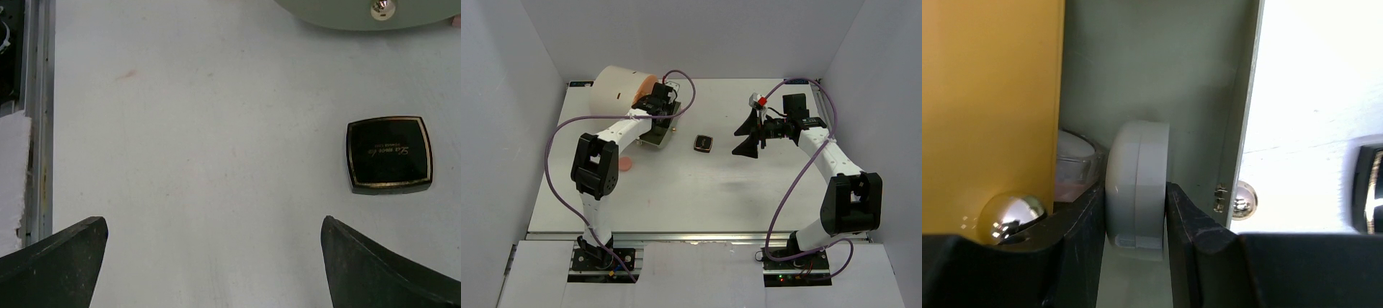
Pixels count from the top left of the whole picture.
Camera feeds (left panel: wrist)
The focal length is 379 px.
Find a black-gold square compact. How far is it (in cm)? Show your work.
Pixel: (389, 154)
Edge pixels: (346, 154), (430, 151)
Span in pixels = √((430 − 346)² + (154 − 151)²) = 84 px
True span ≈ 6.6 cm
Depth = focal length × true span ÷ span in pixels = 379 × 6.6 ÷ 84 = 29.8 cm
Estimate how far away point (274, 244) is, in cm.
33.2
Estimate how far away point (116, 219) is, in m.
0.385
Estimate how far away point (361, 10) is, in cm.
34.0
